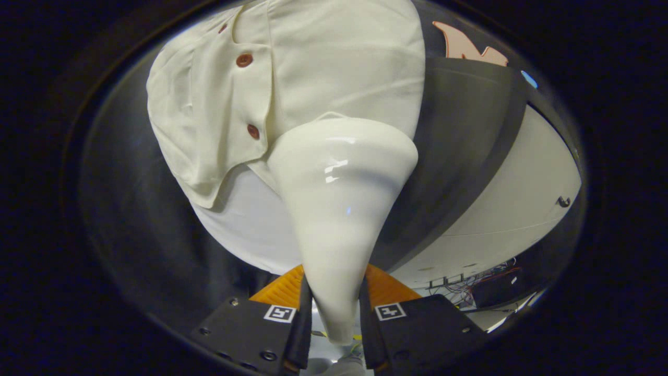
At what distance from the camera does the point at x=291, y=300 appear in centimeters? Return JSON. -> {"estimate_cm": 7.7}
